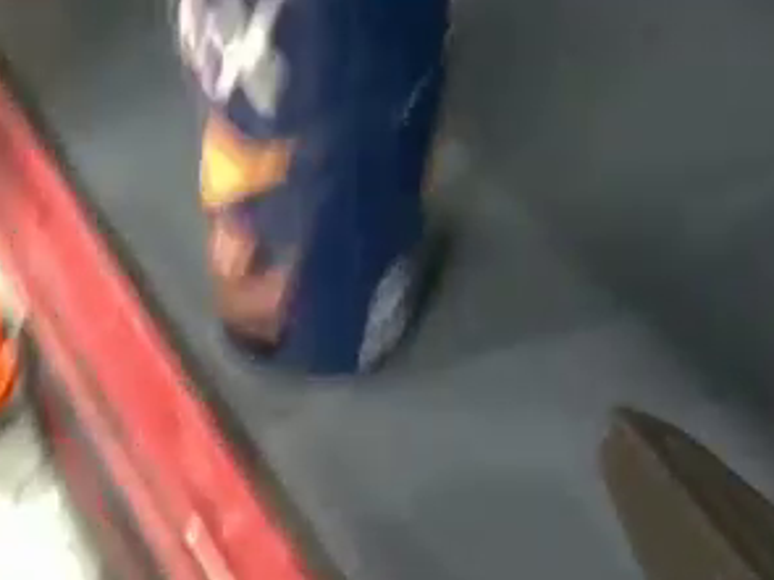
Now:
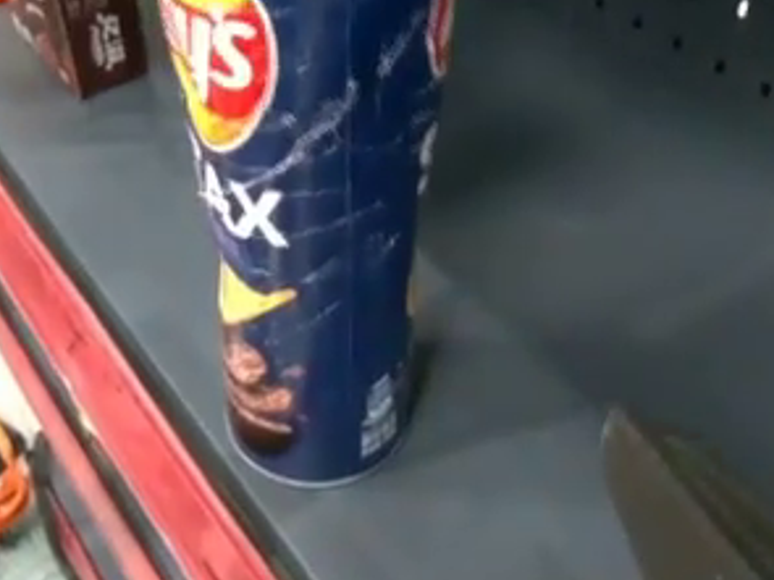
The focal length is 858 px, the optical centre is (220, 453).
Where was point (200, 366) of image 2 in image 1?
[182, 251]
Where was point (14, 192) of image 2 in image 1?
out of view
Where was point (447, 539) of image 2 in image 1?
[449, 456]
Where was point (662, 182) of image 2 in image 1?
[714, 53]
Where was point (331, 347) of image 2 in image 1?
[331, 236]
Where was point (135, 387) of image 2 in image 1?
[108, 274]
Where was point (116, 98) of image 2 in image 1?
out of view
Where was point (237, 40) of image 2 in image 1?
out of view
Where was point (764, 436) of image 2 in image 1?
out of view
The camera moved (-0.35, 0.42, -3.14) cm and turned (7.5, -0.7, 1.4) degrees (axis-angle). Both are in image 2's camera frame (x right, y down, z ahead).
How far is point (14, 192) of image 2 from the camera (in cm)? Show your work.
Same point in image 1: out of view, so can't triangulate
Depth ≈ 42.0 cm
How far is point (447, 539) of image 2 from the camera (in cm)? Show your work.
Same point in image 1: (449, 456)
Lens distortion: small
Without the rotation = (449, 456) rotated by (-7.5, 0.7, -1.4) degrees = (464, 563)
Parallax in y = 563 - 539 = 24 px
Pixels from centre = 563 - 453 = 110 px
Depth = (focal length × move down - pixels from centre × move ahead) / parallax = (858 × 0.42 - 110 × (-3.14)) / 24 = (360.36 - (-345.4)) / 24 = 705.76 / 24 = 29.4 cm
